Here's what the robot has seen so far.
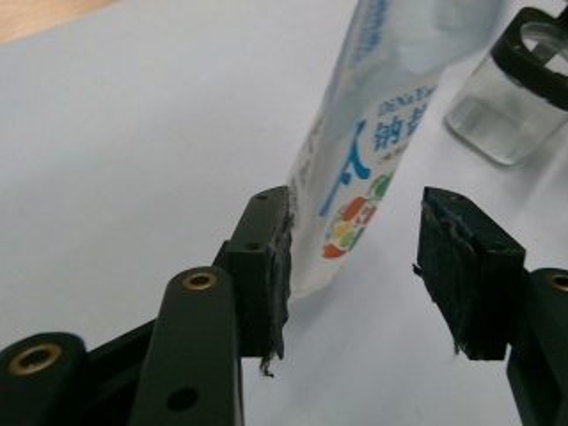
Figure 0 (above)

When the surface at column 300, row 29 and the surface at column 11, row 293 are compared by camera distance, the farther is the surface at column 300, row 29.
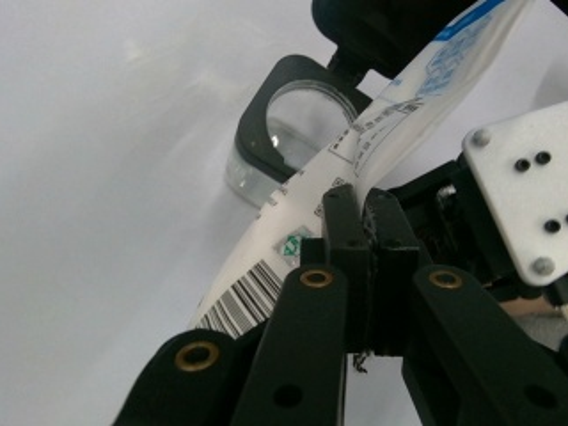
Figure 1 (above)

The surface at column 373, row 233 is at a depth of 0.090 m.
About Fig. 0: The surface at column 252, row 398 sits 0.188 m from the camera.
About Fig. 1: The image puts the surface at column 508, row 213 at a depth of 0.118 m.
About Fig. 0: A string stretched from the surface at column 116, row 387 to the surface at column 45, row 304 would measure 0.158 m.
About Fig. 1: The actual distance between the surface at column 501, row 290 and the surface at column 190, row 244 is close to 0.192 m.
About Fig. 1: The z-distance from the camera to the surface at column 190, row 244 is 0.268 m.
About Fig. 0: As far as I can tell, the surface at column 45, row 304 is 0.196 m from the camera.
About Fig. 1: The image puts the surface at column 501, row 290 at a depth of 0.163 m.
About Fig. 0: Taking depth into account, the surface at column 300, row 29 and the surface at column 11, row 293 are 0.284 m apart.
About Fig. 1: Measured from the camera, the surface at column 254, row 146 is 0.207 m away.
